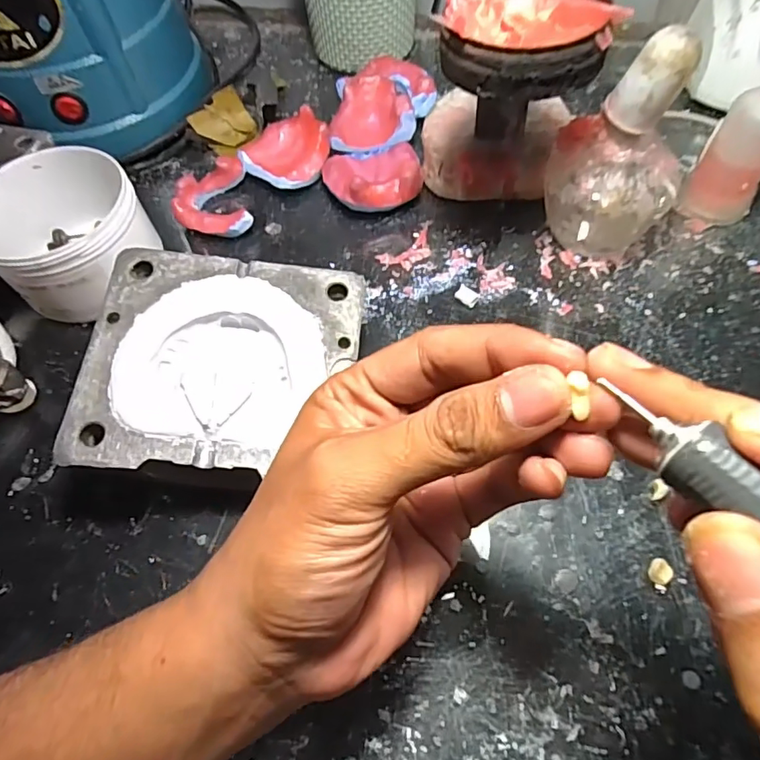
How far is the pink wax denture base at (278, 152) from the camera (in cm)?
38.0
